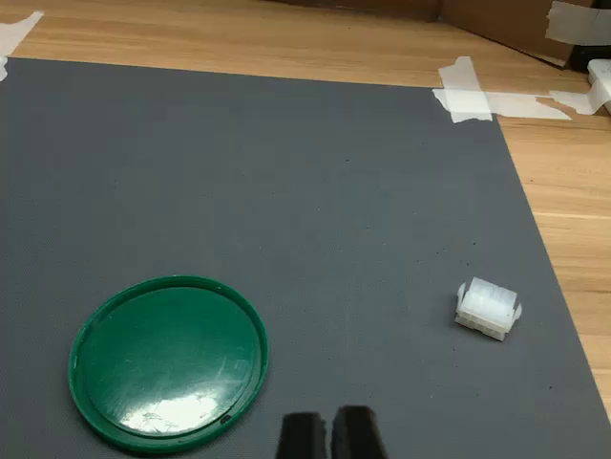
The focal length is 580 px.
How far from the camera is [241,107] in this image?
42.1 centimetres

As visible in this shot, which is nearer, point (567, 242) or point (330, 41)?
point (567, 242)

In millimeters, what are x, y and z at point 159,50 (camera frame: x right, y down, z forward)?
(-119, -145, 471)

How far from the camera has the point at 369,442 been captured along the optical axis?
0.097 meters

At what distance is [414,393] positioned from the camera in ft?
0.874

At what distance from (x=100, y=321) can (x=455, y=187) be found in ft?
0.744

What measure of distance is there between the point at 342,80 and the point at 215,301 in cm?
23.8

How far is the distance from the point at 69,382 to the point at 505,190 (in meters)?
0.276

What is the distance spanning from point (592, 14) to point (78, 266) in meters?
0.419

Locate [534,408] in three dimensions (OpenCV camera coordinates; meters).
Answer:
(0.103, 0.081, 0.265)

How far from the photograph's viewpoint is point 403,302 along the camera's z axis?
0.303 metres

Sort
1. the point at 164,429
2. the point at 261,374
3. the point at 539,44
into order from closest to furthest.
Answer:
the point at 164,429, the point at 261,374, the point at 539,44

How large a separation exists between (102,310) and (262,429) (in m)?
0.096

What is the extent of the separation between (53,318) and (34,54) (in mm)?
262

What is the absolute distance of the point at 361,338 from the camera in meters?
0.286

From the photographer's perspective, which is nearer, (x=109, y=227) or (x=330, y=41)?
(x=109, y=227)

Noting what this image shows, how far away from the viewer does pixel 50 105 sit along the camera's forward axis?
1.331 ft

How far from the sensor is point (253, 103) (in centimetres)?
42.5

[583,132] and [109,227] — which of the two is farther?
[583,132]

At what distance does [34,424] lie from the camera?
244mm

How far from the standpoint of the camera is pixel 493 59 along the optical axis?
498 millimetres

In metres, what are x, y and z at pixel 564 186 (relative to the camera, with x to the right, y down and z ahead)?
(0.168, -0.029, 0.382)

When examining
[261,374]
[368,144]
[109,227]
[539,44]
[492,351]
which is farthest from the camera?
[539,44]
